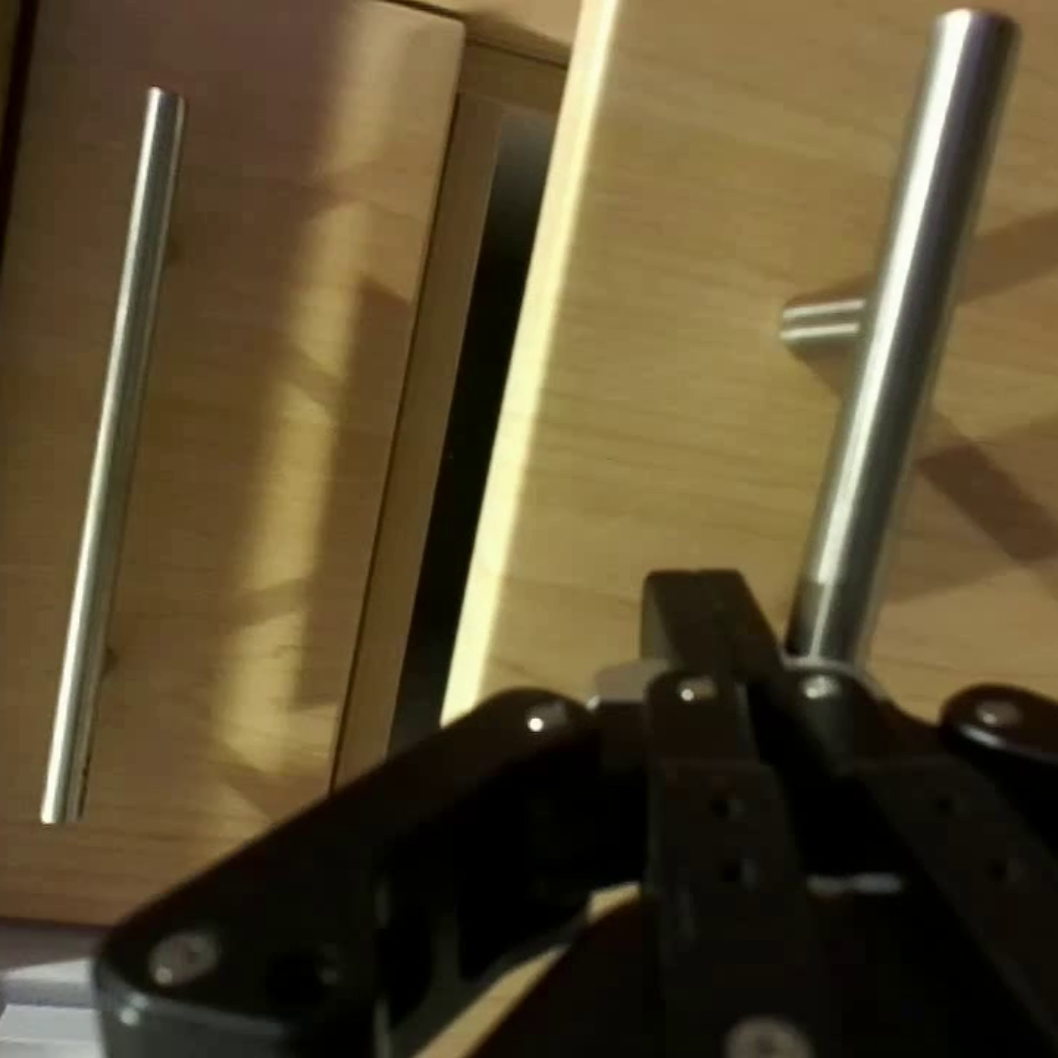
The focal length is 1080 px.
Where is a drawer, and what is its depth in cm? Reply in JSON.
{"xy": [315, 83], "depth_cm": 32.5}
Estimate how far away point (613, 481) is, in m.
0.185
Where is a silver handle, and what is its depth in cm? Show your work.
Position in the image: (112, 465)
Endpoints: (57, 823), (168, 93)
Span in the image = √((168 - 57)² + (823 - 93)²) = 738 px
Real span ≈ 20.6 cm
Depth = focal length · real span / span in the image = 1080 · 20.6 / 738 = 30.1 cm
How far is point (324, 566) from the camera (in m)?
0.348
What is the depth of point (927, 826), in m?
0.095
